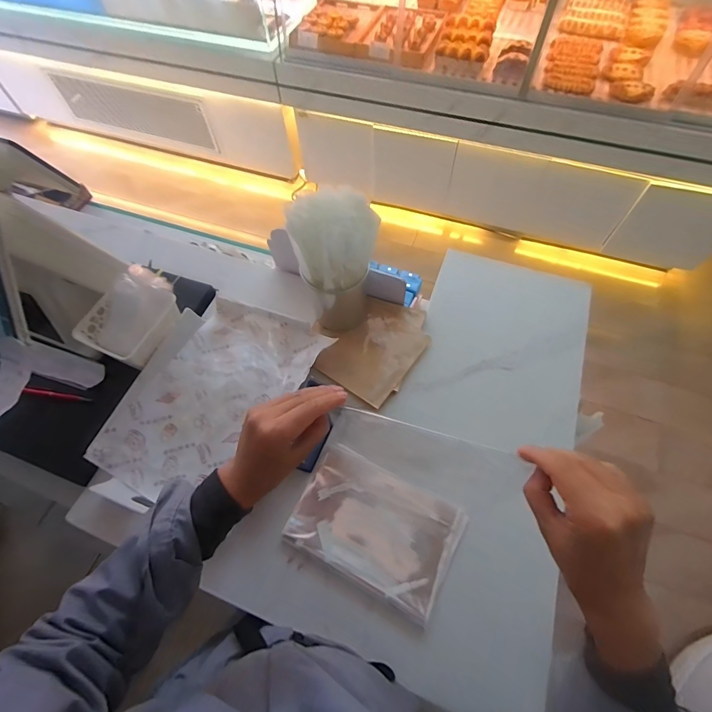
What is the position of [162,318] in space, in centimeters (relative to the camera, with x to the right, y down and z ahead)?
(-33.6, -6.5, 64.8)

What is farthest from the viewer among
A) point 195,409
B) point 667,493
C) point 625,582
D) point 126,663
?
point 667,493

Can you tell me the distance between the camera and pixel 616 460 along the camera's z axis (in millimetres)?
1606

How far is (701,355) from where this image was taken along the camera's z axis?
1616mm

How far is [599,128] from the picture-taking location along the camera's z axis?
1455 mm

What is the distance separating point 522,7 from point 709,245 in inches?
52.90

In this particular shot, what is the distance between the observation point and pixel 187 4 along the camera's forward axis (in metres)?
1.564

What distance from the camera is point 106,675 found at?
11.85 inches

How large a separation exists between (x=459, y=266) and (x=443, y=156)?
1.271 m

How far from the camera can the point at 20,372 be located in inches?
18.63

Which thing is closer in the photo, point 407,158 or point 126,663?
point 126,663

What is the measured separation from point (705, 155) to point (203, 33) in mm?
2086

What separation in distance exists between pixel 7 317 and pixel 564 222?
2098 millimetres

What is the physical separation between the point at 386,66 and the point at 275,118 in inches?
24.17

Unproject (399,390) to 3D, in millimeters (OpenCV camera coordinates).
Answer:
(77, 61, 660)

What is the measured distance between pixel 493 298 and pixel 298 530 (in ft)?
1.859

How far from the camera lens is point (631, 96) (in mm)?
1335

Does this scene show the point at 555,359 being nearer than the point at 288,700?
No

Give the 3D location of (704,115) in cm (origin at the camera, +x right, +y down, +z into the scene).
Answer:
(122.9, -85.0, 131.9)

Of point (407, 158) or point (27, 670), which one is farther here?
point (407, 158)

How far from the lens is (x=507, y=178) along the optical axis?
1803 mm

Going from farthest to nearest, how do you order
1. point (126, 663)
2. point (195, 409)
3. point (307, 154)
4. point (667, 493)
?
point (307, 154)
point (667, 493)
point (195, 409)
point (126, 663)

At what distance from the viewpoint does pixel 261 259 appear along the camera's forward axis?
1.022m
